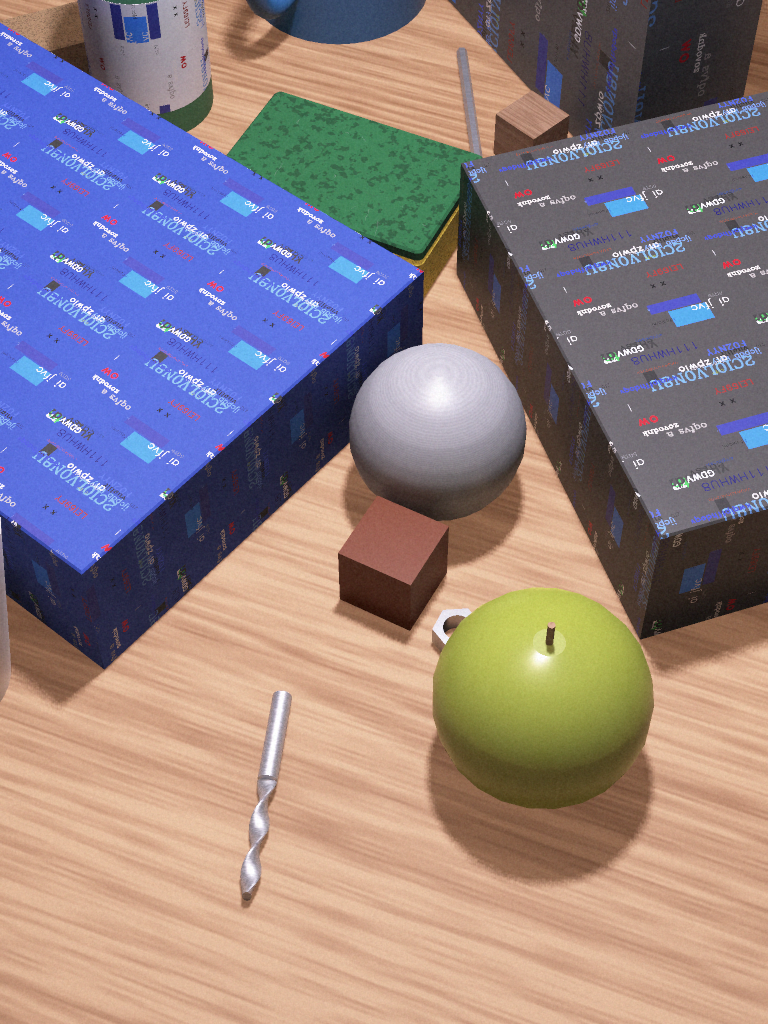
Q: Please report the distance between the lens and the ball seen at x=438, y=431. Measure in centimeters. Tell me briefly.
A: It's about 64.4 cm away.
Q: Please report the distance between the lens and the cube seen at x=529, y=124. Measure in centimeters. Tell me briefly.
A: It's about 79.6 cm away.
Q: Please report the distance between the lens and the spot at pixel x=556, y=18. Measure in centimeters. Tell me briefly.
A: It's about 79.5 cm away.
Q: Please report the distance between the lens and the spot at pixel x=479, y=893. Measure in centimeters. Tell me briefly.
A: It's about 60.1 cm away.
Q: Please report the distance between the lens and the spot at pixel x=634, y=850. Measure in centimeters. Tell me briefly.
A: It's about 61.1 cm away.
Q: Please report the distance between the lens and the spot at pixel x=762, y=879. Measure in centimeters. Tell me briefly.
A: It's about 60.4 cm away.
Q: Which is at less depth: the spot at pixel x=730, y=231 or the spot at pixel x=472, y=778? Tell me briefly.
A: The spot at pixel x=472, y=778 is closer.
